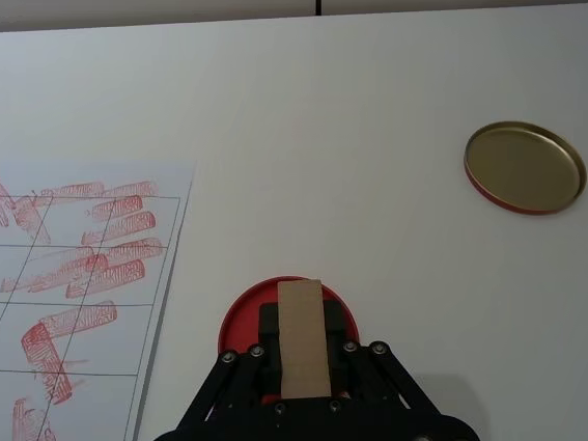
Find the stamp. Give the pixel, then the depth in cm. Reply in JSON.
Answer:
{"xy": [300, 303], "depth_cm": 15.7}

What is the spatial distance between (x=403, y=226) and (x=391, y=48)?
15.6cm

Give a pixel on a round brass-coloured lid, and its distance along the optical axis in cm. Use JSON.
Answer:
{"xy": [525, 166], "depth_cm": 24.3}

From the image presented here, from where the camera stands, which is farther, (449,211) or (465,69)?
(465,69)

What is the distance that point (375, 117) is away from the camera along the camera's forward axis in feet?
0.884

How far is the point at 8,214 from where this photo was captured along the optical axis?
235mm

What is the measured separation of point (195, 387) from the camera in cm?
18.5

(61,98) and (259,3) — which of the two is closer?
(61,98)

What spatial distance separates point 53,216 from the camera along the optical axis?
0.234 meters

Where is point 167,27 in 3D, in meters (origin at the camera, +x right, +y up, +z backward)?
(-0.101, 0.155, -0.320)

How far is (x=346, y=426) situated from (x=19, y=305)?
180mm

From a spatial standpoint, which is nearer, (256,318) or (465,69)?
(256,318)

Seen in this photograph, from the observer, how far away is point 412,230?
0.738 feet

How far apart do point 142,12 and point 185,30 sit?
0.042m

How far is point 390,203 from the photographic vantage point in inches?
9.22

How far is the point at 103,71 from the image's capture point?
0.297 meters

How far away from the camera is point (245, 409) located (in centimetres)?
11.9

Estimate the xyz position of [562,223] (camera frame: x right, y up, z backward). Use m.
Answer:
(0.149, -0.002, -0.226)

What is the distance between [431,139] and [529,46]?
0.423ft
